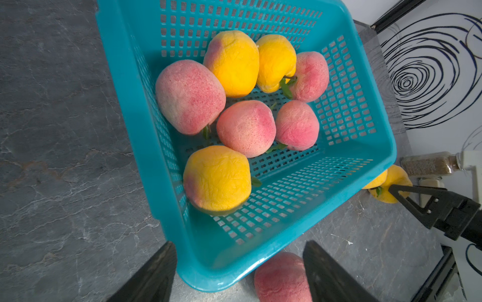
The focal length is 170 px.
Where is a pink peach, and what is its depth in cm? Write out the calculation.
Location: (189, 90)
Edges: (165, 117), (211, 73)
Apparent span = √((211 - 165)² + (117 - 73)²) = 64 px
Real span ≈ 6.4 cm
Distance = focal length × real span / apparent span = 170 × 6.4 / 64 = 17.0 cm
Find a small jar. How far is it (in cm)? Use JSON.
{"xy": [439, 164], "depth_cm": 42.0}
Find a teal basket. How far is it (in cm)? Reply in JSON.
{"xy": [153, 34], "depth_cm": 18.7}
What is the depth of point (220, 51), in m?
0.199
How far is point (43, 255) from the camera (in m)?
0.156
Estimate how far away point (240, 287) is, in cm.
22.9
